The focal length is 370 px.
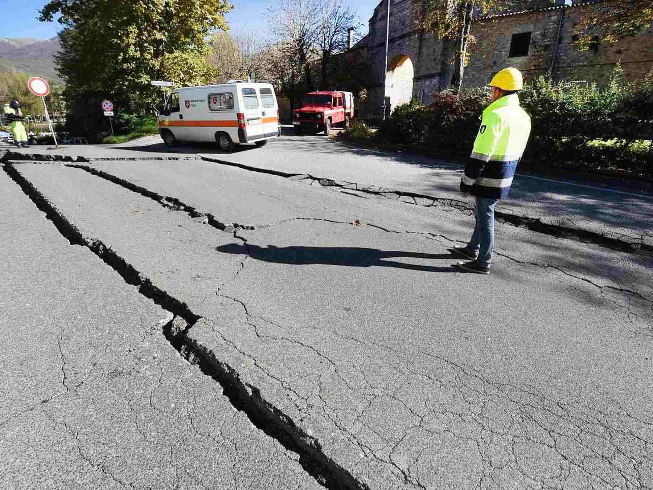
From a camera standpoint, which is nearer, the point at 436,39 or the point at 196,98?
the point at 196,98

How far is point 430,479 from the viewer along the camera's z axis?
5.60ft

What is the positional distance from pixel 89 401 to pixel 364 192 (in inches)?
235

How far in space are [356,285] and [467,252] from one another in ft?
4.98

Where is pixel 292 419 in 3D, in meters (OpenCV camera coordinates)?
(-0.18, 0.96, 2.02)

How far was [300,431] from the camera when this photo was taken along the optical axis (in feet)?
6.44

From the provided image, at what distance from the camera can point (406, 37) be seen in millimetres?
30677

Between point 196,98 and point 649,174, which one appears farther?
point 196,98

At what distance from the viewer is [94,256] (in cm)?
422

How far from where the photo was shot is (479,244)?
4.05 metres

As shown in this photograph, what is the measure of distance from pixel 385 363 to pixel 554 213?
15.7 ft

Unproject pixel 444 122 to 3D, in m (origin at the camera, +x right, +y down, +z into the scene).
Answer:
(3.84, -3.98, 11.89)

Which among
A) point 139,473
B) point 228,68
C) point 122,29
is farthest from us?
point 228,68

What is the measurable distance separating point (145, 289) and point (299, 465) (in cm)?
243

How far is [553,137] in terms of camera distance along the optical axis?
9.29 metres

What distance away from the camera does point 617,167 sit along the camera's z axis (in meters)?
8.53

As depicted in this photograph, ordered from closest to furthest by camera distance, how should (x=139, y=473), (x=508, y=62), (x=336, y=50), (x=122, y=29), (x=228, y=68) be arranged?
(x=139, y=473) < (x=122, y=29) < (x=508, y=62) < (x=336, y=50) < (x=228, y=68)

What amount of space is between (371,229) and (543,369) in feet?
9.94

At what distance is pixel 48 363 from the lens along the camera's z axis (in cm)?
248

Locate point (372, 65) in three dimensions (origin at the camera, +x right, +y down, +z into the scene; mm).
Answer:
(4189, -16352, 33581)

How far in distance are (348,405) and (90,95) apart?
34.1 meters

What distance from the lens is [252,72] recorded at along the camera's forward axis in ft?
128

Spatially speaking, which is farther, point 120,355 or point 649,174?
point 649,174
